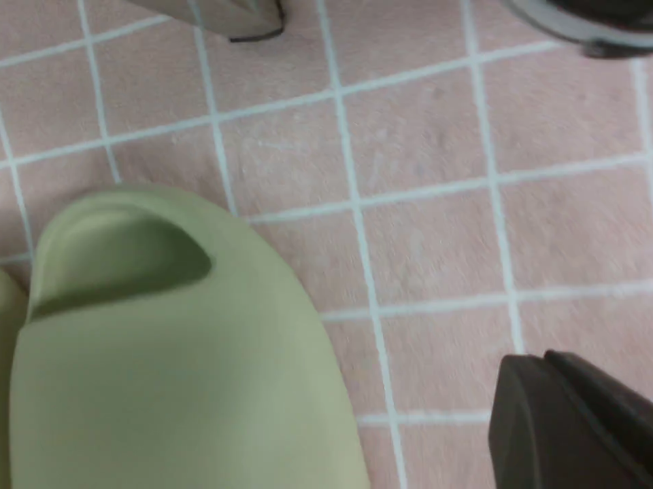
(1) What's the distance from my viewpoint to the olive foam slides near (159,352)? A rough figure will do. Say it as you would aloud.
Solution: twenty centimetres
(2) Along the viewing direction, how far away is pixel (343,132)? A rough figure will do. Say it as you would aloud.
Solution: twenty-two centimetres
(3) Ranking pixel (29,92) and pixel (600,130) by distance from the camera, which comes out farther?
Solution: pixel (29,92)
(4) What's the camera depth reading for pixel (213,174)? A rough figure will do. Say it as you would aloud.
Solution: twenty-four centimetres
(5) Pixel (650,278) is how far from the camera? A rough figure will do. Say it as you would aloud.
Solution: twenty centimetres
(6) closest to cam between pixel (66,136) and pixel (596,466)?
Solution: pixel (596,466)
(7) How far would I have to move to get from pixel (213,174) to the olive foam slides near (159,352) in a straight line? A rough figure will do. Say it as you would aloud.
Solution: seven centimetres
(8) how far between pixel (650,278) and pixel (343,132)
A rough figure will do. Say it as you would aloud.
Solution: eleven centimetres
